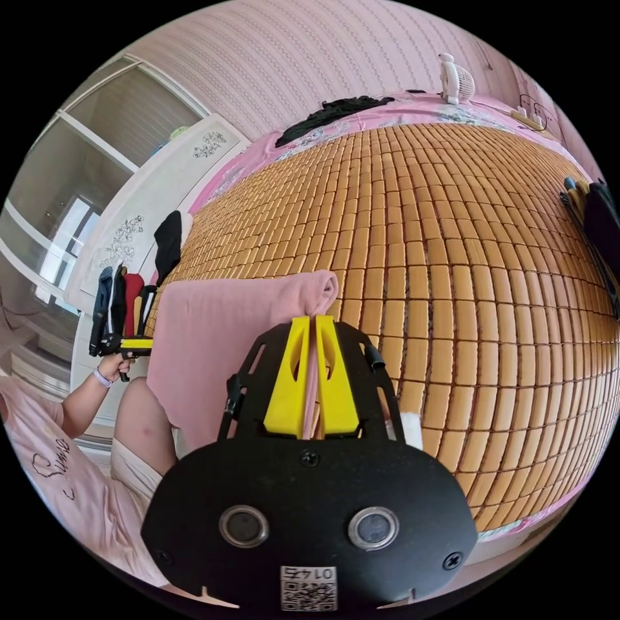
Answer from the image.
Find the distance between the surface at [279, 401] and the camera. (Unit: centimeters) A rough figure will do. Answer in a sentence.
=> Relative to the camera, the surface at [279, 401] sits at a depth of 7 cm.
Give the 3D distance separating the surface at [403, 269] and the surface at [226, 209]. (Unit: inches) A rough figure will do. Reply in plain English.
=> Straight-line distance, the surface at [403, 269] to the surface at [226, 209]: 30 in.
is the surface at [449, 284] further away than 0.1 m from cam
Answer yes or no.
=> Yes.
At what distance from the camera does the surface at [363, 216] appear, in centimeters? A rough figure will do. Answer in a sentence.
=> The surface at [363, 216] sits 28 cm from the camera.
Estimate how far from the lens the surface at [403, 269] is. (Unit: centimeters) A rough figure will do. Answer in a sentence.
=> The range from the camera to the surface at [403, 269] is 22 cm.
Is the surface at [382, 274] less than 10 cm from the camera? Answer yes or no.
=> No.
